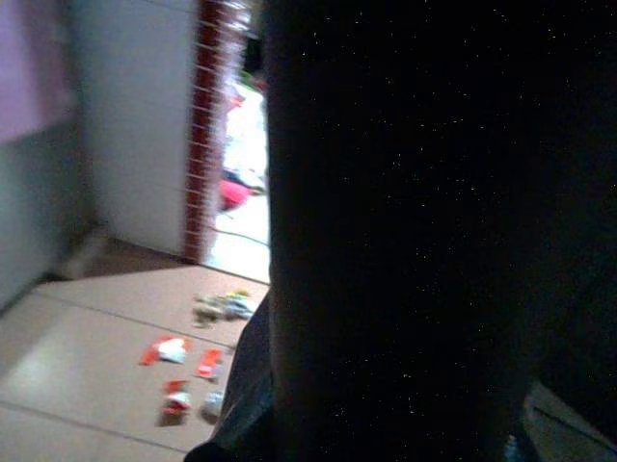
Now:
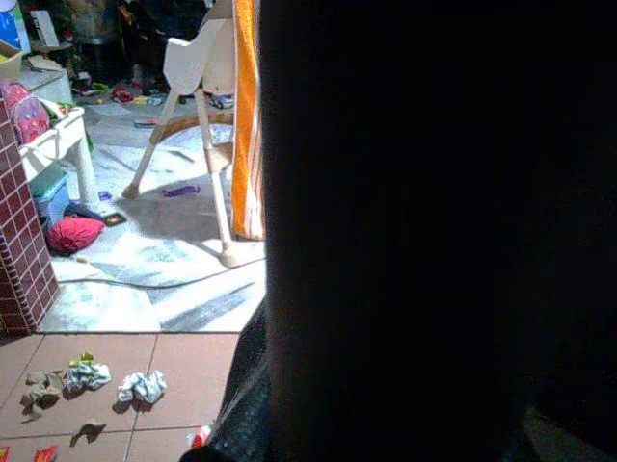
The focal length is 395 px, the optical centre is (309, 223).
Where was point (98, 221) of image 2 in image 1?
[246, 189]
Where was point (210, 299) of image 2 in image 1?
hidden
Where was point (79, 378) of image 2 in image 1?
[233, 307]
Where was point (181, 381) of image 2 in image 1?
hidden
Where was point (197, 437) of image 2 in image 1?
hidden
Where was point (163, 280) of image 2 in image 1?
hidden
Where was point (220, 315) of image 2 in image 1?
hidden
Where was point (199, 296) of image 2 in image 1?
hidden
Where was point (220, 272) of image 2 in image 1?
hidden
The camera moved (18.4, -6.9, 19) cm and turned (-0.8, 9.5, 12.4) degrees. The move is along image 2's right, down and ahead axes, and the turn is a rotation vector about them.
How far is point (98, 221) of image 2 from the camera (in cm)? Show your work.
Match in image 1: (246, 189)
Lens distortion: small
Without the rotation = (246, 189) rotated by (0.8, -9.5, -12.4) degrees = (170, 204)
Parallax in x = 170 - 98 = 72 px
Pixels from centre = 170 - 309 = -139 px
Depth = (focal length * move right - pixels from centre * move ahead) / parallax = (395 * 18.4 - (-139) * 19) / 72 = (7268 - (-2641)) / 72 = 9909 / 72 = 137.6 cm
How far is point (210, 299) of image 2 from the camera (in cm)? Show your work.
Match in image 1: hidden, so can't triangulate
Depth: about 119.0 cm
